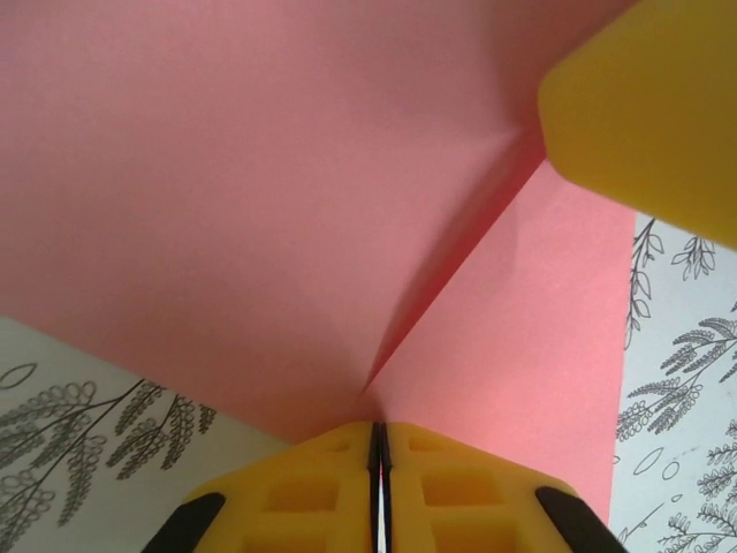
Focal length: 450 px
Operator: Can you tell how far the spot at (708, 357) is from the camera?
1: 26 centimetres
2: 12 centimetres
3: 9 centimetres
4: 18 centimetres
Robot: 2
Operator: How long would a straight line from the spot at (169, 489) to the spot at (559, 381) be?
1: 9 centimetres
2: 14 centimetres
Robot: 1
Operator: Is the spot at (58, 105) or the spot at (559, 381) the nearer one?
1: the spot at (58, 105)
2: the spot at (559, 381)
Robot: 1
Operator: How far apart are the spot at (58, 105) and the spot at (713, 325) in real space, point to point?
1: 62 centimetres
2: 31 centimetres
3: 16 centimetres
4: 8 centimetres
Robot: 3
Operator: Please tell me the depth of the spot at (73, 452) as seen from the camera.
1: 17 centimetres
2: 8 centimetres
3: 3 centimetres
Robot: 2
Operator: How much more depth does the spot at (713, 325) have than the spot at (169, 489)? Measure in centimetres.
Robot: 4 centimetres
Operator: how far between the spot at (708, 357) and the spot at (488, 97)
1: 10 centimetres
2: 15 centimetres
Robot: 1
